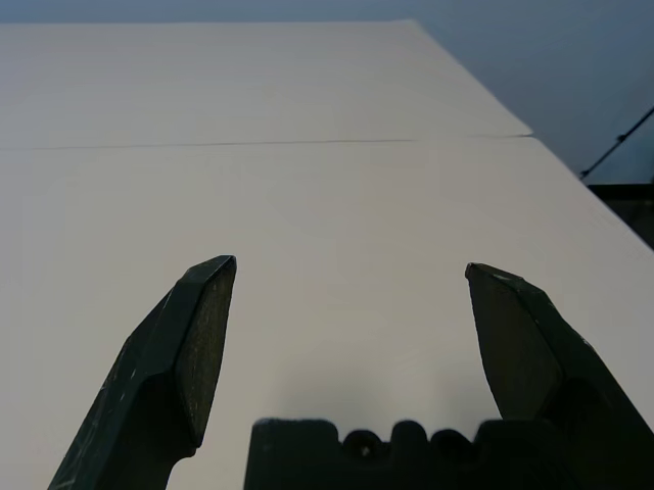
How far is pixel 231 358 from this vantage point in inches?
8.60

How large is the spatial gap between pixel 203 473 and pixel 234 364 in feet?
0.179

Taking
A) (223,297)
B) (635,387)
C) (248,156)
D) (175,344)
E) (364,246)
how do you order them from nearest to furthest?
(175,344)
(223,297)
(635,387)
(364,246)
(248,156)

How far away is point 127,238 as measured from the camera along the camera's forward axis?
0.301 m

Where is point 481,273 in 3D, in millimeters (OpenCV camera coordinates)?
(45, 8, 113)

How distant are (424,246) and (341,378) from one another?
0.121m

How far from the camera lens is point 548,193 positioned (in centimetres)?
33.1

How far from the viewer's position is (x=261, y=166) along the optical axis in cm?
37.8

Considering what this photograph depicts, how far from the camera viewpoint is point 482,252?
279 millimetres

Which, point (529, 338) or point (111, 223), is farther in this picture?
point (111, 223)

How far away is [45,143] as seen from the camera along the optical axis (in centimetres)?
42.5

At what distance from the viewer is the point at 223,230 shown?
305mm

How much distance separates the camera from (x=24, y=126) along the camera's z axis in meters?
0.452

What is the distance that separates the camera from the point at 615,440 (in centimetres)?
6.7

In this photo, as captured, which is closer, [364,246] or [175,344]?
[175,344]

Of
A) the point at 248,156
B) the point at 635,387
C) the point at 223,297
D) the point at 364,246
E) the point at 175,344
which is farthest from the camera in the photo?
the point at 248,156

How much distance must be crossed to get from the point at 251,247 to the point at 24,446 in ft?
0.539

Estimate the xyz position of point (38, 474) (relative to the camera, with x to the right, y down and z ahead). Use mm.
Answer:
(-125, 101, 175)

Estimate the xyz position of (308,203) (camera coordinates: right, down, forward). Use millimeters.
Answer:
(-11, -34, 330)

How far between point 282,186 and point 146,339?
0.282 m

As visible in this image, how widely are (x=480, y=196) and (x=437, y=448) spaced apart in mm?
302

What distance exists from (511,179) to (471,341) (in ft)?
0.613

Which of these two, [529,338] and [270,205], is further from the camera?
[270,205]
